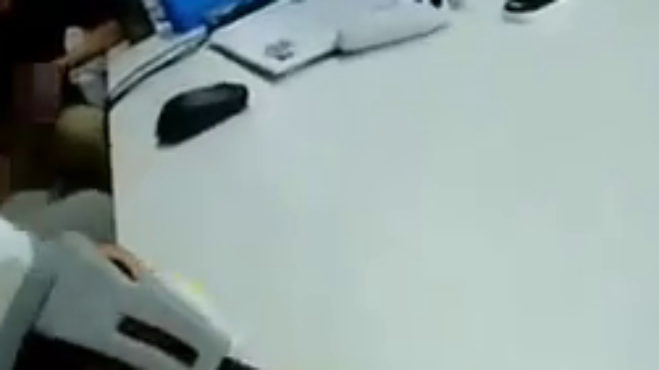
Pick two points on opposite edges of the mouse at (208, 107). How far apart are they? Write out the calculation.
Real size ≈ 9.2 cm
Edge pixels: (158, 124), (247, 94)
Size in the image = sqrt((247 - 158)^2 + (124 - 94)^2) = 94 px
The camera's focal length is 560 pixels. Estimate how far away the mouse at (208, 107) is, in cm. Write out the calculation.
Distance = focal length * real size / size in the image = 560 * 9.2 / 94 = 54.8 cm
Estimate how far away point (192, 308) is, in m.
0.164
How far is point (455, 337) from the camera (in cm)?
23.2
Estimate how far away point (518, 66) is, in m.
0.411
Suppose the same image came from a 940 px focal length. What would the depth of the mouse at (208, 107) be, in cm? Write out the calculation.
Distance = focal length * real size / size in the image = 940 * 9.2 / 94 = 92.0 cm
